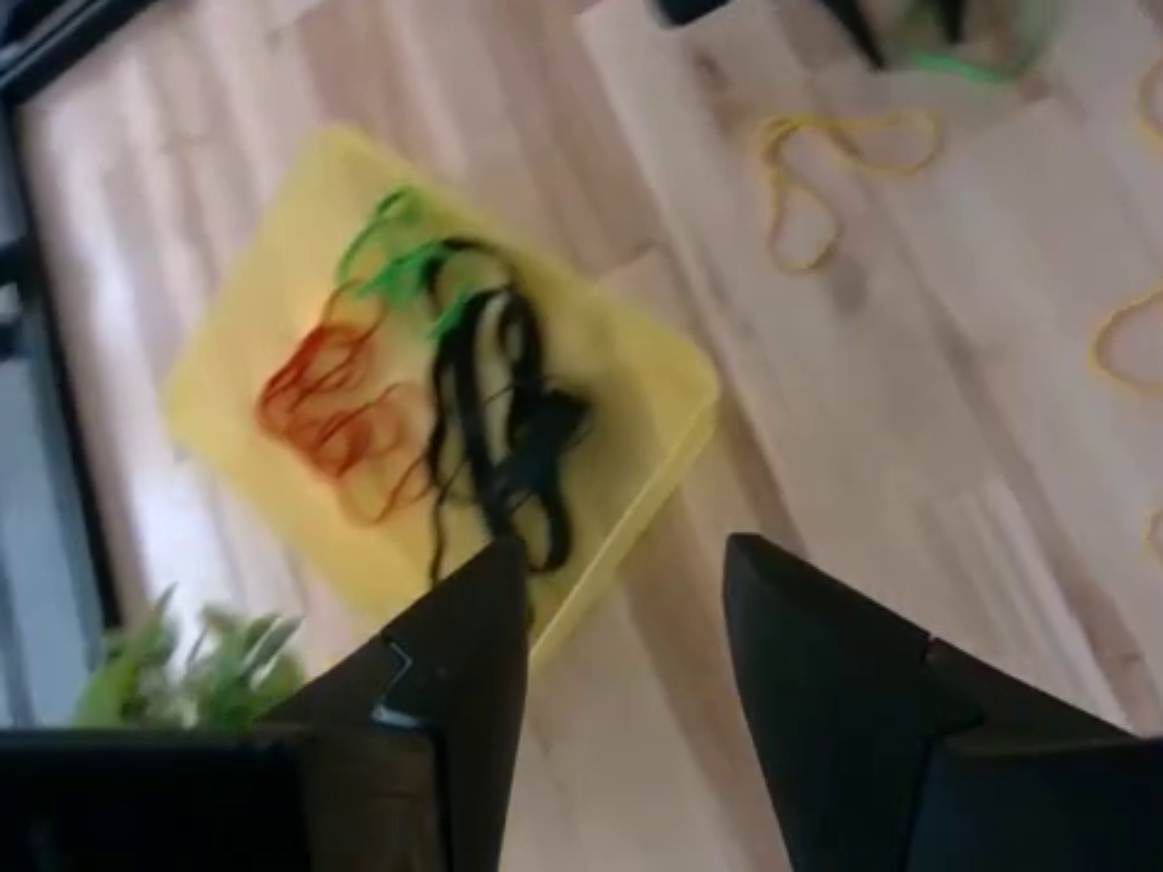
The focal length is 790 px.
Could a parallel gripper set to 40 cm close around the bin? Yes
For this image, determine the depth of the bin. Somewhere near 48.2 cm.
